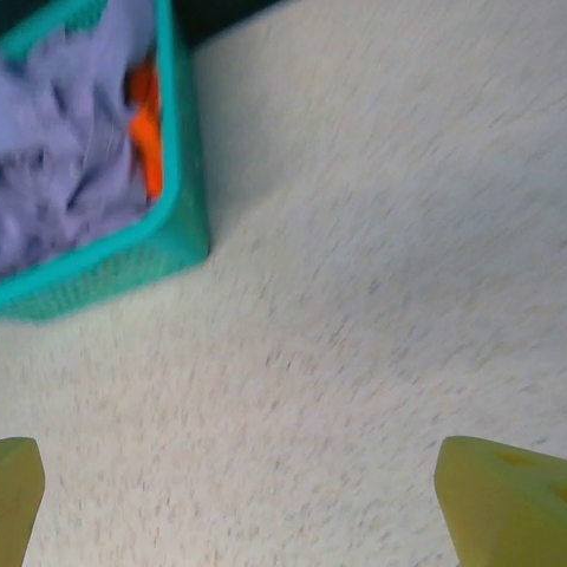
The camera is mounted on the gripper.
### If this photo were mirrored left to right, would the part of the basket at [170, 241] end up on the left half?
no

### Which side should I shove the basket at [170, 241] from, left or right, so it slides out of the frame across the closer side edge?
right

